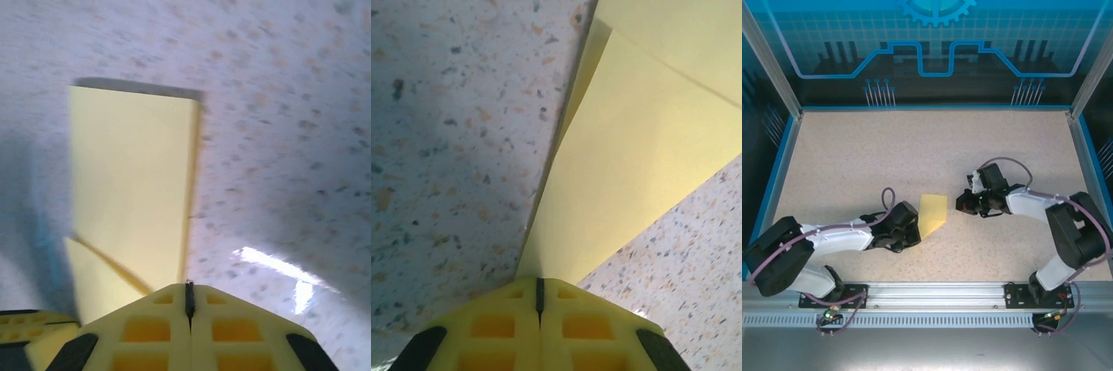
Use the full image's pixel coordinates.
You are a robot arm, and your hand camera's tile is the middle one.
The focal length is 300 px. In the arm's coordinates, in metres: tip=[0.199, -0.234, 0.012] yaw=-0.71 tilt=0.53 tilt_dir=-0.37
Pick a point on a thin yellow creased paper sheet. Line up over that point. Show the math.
Thin yellow creased paper sheet: pixel (637, 178)
Where the gripper would land: (535, 289)
Gap right in the picture: about 0.035 m
Gap up in the picture: about 0.033 m
Picture right, in the arm's axes = (cos(yaw), sin(yaw)) = (cos(-0.71), sin(-0.71)) = (0.758, -0.652)
Picture up, in the arm's axes = (-sin(yaw), cos(yaw)) = (0.652, 0.758)
Move = gap right * picture right + gap up * picture up = 0.035 * (0.758, -0.652) + 0.033 * (0.652, 0.758) = (0.048, 0.002) m
Goal = tip + move = (0.199, -0.234) + (0.048, 0.002) = (0.247, -0.232) m
Distance to move = sqrt(0.048^2 + 0.002^2) = 0.048 m
Lined up to begin with (within 0.02 m)? 0.048 >= 0.02, so no
